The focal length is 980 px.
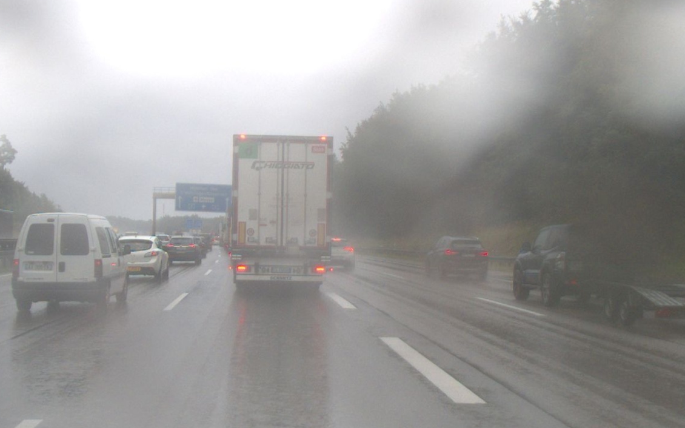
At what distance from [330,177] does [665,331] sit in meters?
11.0

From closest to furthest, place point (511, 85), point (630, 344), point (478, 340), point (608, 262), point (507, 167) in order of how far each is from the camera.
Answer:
point (478, 340), point (630, 344), point (608, 262), point (511, 85), point (507, 167)

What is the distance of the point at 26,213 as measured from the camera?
60.1 ft

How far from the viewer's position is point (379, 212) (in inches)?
1001

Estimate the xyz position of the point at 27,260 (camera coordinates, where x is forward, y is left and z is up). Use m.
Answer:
(18.30, 5.97, -0.83)

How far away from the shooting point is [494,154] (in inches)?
3079

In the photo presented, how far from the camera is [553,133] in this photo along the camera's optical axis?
67.3 meters

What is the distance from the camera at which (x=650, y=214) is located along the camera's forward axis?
4958 centimetres

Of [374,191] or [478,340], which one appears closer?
[478,340]

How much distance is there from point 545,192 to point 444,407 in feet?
200

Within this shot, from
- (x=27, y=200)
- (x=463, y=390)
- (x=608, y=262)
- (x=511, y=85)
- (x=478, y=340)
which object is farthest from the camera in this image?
(x=511, y=85)

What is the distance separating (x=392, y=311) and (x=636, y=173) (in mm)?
26903

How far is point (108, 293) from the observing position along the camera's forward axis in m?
18.9

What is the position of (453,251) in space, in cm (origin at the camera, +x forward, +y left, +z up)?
(3672, -410, -135)

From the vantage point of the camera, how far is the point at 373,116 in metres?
25.2

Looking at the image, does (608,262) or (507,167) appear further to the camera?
(507,167)

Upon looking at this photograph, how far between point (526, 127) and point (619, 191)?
1291cm

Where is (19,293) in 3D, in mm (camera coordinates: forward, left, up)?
(18272, 6120, -1427)

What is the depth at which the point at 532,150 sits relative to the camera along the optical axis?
6913 centimetres

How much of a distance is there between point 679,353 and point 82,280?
10.7 metres

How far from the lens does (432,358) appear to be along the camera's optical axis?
12248 mm

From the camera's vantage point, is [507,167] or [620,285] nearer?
[620,285]

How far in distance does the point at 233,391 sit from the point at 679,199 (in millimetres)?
28756
